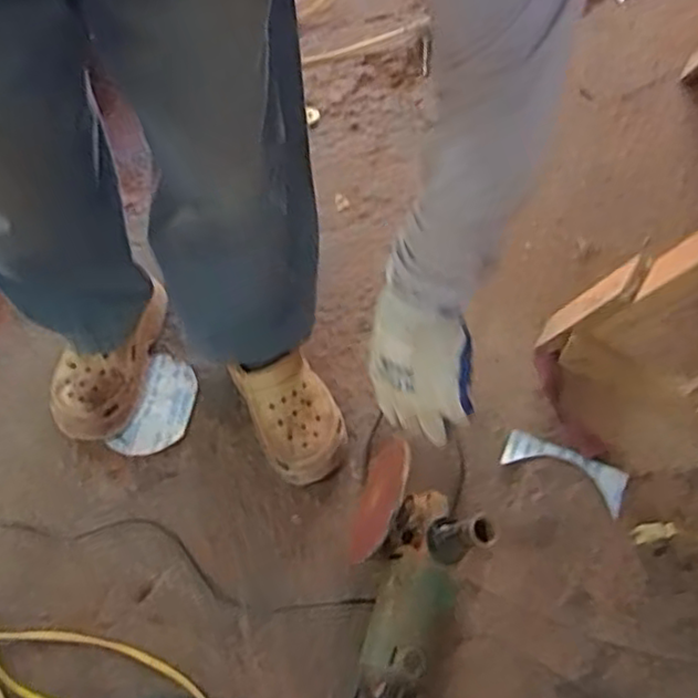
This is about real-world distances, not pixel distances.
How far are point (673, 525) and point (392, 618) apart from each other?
39.0 centimetres

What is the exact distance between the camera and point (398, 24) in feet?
4.531

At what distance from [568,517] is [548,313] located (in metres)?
0.317

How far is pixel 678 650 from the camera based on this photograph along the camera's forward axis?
0.894m

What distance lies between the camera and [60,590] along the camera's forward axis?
0.945 meters

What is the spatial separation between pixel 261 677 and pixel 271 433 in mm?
296

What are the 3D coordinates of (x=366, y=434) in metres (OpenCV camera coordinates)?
(0.026, 0.118, 1.019)

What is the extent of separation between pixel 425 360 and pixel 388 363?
33mm

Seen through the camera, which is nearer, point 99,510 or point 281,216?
point 281,216

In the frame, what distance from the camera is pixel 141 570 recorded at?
0.950m

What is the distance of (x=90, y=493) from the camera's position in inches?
39.31

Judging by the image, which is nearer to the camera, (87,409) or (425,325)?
(425,325)

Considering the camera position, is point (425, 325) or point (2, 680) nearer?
point (425, 325)

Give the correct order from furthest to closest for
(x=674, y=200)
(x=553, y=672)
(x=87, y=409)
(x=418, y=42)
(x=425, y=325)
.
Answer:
(x=418, y=42), (x=674, y=200), (x=87, y=409), (x=553, y=672), (x=425, y=325)

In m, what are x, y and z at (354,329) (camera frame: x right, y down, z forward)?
(0.009, -0.032, 1.084)

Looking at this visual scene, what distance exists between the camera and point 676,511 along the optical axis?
0.962 m

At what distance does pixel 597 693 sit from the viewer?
0.890m

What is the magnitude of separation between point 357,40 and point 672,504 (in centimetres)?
99.0

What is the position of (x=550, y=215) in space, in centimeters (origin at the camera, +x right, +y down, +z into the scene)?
(34.0, -22.7, 119.0)

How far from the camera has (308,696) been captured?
90.2cm

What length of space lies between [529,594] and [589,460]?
198 mm

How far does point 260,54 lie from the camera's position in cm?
62.1

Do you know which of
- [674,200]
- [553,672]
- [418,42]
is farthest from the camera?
[418,42]
